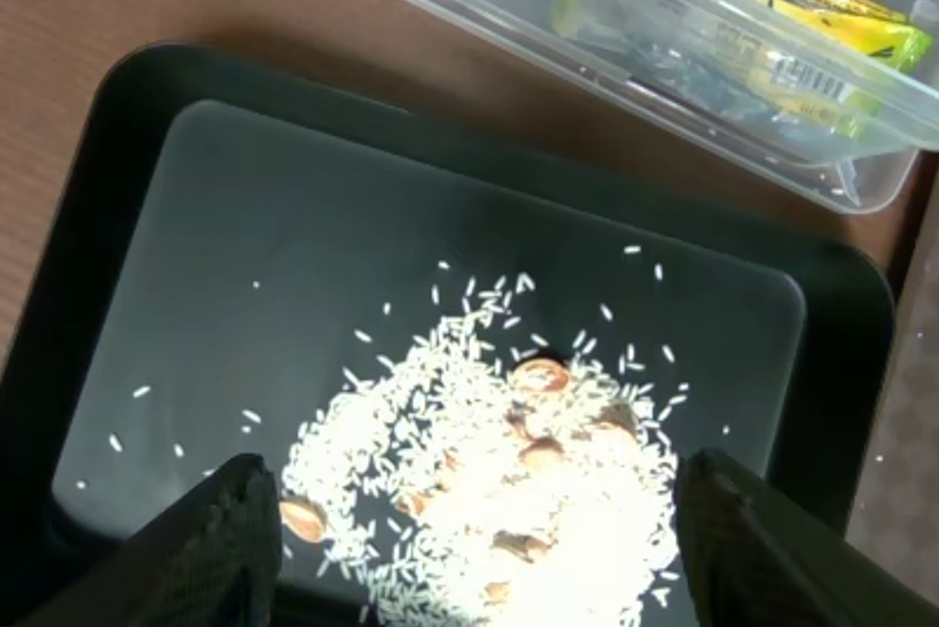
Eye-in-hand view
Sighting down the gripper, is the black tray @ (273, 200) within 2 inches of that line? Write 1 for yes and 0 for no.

0

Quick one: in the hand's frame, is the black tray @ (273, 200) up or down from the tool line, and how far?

1.7 inches down

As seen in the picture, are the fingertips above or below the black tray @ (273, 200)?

below

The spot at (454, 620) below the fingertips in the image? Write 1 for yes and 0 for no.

1

